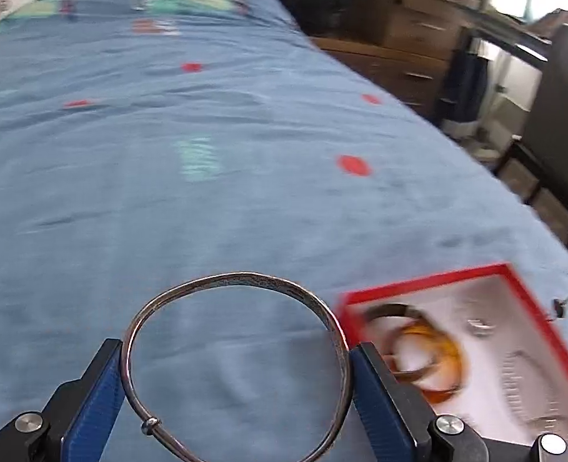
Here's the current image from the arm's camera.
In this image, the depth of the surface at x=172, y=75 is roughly 25 inches.
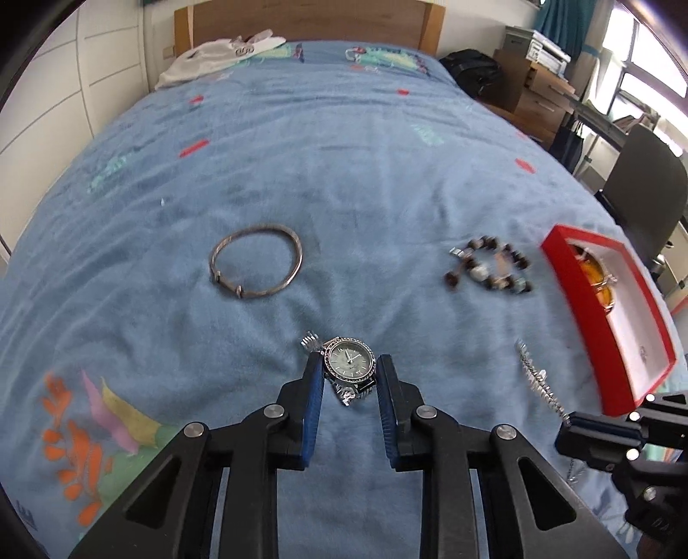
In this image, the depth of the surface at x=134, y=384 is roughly 5 inches.
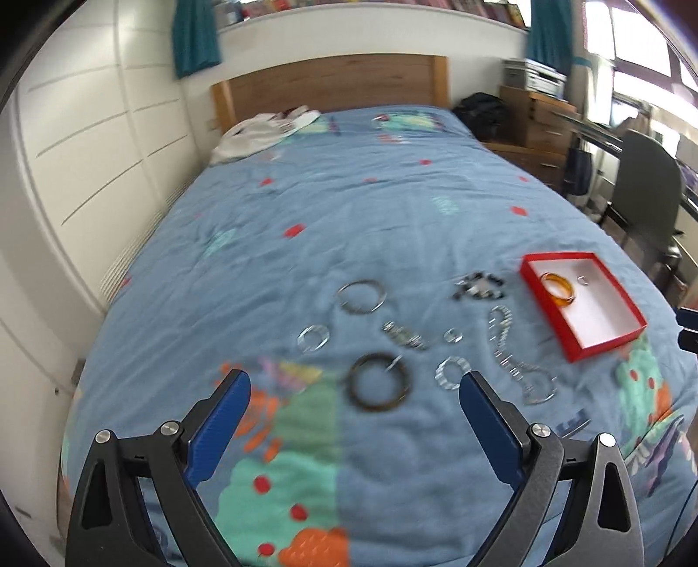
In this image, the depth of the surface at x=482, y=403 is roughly 4 inches.
